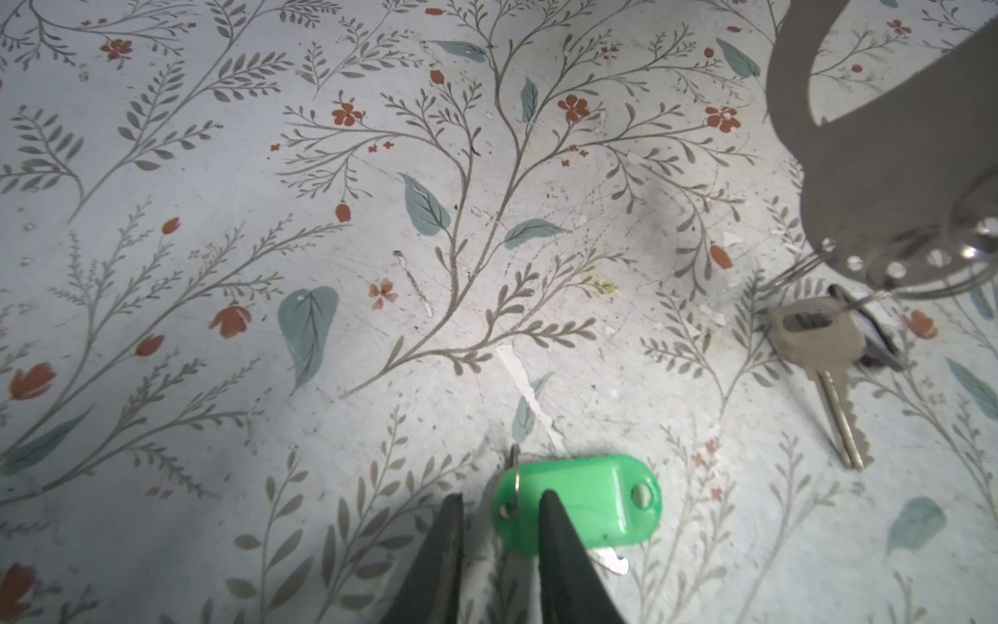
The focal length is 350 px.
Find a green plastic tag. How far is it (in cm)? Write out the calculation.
Position in the image: (608, 490)
Edge pixels: (492, 514), (661, 496)
Apparent span = sqrt((661 - 492)^2 + (514 - 496)^2) = 170 px
Real span ≈ 4.9 cm
Distance from the camera = focal length * real span / apparent span = 350 * 4.9 / 170 = 10.1 cm
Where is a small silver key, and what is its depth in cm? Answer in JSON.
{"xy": [819, 341], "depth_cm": 12.2}
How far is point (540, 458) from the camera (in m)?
0.109
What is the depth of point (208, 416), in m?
0.107
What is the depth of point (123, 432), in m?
0.104
